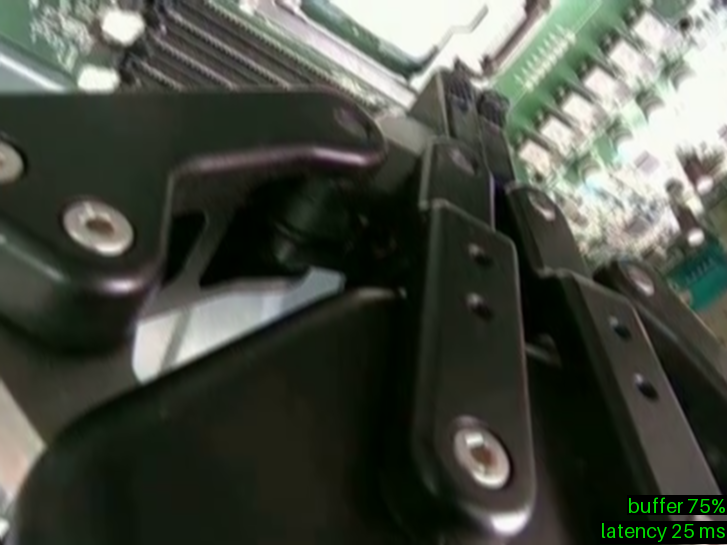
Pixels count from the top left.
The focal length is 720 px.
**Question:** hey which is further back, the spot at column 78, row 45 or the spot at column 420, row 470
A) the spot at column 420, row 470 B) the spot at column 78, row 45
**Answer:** B

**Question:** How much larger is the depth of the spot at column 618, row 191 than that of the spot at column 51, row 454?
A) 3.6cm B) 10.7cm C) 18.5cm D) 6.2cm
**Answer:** C

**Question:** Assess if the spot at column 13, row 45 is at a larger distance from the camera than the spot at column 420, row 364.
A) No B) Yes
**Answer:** B

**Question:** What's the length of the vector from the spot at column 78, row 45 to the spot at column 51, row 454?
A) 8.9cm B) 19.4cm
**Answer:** B

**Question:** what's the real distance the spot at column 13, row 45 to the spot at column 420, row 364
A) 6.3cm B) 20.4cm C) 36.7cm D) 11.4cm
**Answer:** B

